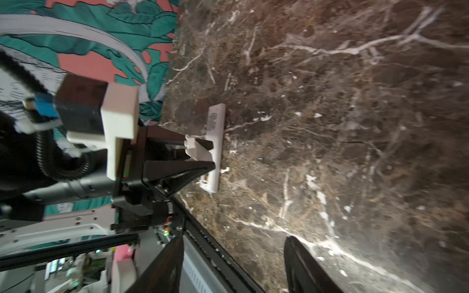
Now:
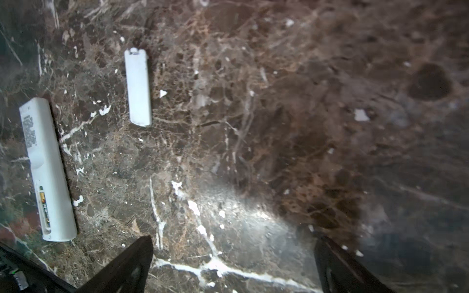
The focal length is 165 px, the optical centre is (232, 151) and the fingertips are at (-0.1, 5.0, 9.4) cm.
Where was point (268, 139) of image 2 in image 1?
[411, 163]
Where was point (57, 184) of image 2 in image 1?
[218, 157]
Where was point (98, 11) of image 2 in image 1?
[280, 59]
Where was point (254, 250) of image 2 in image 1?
[373, 244]
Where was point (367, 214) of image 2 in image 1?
out of view
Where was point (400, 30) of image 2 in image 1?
out of view
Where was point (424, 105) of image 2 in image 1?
out of view
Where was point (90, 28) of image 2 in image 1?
[271, 68]
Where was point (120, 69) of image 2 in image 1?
[286, 95]
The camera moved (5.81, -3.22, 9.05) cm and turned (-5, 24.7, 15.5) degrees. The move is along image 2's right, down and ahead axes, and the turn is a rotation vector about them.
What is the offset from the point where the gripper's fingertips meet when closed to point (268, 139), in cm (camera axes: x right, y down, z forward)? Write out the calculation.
Same point in image 1: (411, 163)
Lens distortion: small
Without the rotation = (411, 163) rotated by (5, -24.7, -15.5) degrees = (298, 120)
Parallax in x = 298 − 268 = 30 px
Pixels from centre = 298 − 232 = 66 px
Depth = (focal length × move right − pixels from centre × move ahead) ÷ parallax = (165 × 5.81 − 66 × 9.05) ÷ 30 = (958.65 − 597.3) ÷ 30 = 361.35 ÷ 30 = 12.0 cm
Right of the camera = (x − centre x) × depth ÷ focal length = (268 − 232) × 12.0 ÷ 165 = 2.6 cm
Down from the camera = (y − centre y) × depth ÷ focal length = (139 − 151) × 12.0 ÷ 165 = -0.9 cm
From the fingertips = (right, down, depth) − fingertips = (2.6, -0.9, 12.0) − (-0.1, 5.0, 9.4) = (2.7, -5.9, 2.6) cm
Would closing now pinch that exact spot? no
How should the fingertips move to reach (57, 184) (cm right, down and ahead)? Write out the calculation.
Same point in image 1: (218, 157)
Lens distortion: small
Without the rotation = (218, 157) rotated by (5, -24.7, -15.5) degrees = (140, 157)
Parallax in x = 140 − 57 = 83 px
Pixels from centre = 140 − 232 = -92 px
Depth = (focal length × move right − pixels from centre × move ahead) ÷ parallax = (165 × 5.81 − (-92) × 9.05) ÷ 83 = (958.65 − (-832.6)) ÷ 83 = 1791.25 ÷ 83 = 21.6 cm
Right of the camera ≈ -23.1 cm
Down from the camera ≈ 4.0 cm
From the fingertips = (right, down, depth) − fingertips = (-23.1, 4.0, 21.6) − (-0.1, 5.0, 9.4) = (-23.0, -1.0, 12.2) cm
Would closing now pinch that exact spot? no
